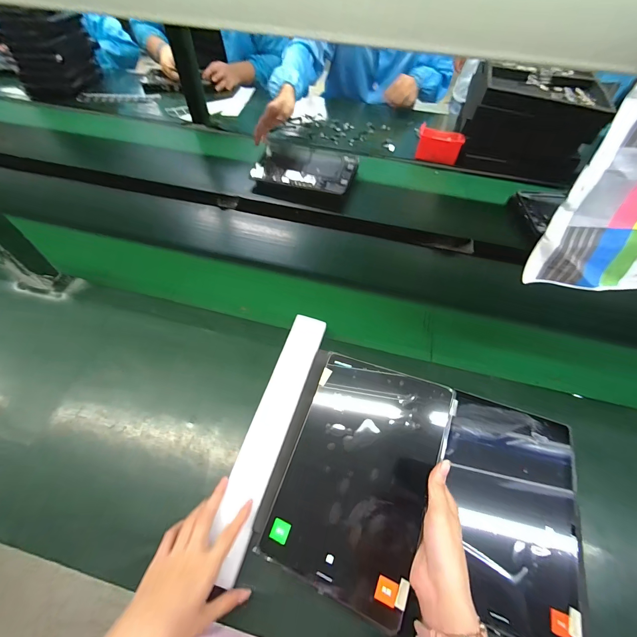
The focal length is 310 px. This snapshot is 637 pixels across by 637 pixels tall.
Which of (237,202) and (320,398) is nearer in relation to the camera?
(320,398)

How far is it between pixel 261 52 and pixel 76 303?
4.165 feet

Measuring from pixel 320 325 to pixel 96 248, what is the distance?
44.7cm

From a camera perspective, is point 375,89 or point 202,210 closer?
point 202,210

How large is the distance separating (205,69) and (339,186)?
83.0 centimetres

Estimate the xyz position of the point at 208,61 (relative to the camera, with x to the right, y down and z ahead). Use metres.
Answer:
(-0.418, -0.976, 1.165)

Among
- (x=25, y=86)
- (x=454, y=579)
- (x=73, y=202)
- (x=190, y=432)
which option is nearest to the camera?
(x=454, y=579)

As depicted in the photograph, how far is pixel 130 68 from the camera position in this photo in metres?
1.295

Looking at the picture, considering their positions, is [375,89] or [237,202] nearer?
[237,202]

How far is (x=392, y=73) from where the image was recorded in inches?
44.19

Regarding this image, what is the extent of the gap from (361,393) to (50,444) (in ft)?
1.391

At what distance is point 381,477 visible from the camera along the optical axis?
1.169 feet

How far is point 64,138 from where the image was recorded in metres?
1.134

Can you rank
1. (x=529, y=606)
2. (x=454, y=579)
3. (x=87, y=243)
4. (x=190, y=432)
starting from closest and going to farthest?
(x=454, y=579)
(x=529, y=606)
(x=190, y=432)
(x=87, y=243)

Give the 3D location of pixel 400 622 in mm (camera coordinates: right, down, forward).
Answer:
(79, 293, 296)

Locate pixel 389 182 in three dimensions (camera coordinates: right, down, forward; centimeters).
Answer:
(19.5, -37.6, 85.0)

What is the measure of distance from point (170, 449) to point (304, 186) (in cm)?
66.7

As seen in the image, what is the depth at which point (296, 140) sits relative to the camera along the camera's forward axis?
2.926 ft

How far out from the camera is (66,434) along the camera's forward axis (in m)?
0.424

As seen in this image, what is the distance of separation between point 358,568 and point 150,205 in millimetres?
869

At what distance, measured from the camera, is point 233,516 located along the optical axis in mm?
373

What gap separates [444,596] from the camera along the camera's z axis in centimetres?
27.3

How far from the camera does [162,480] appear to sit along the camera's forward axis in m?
0.403
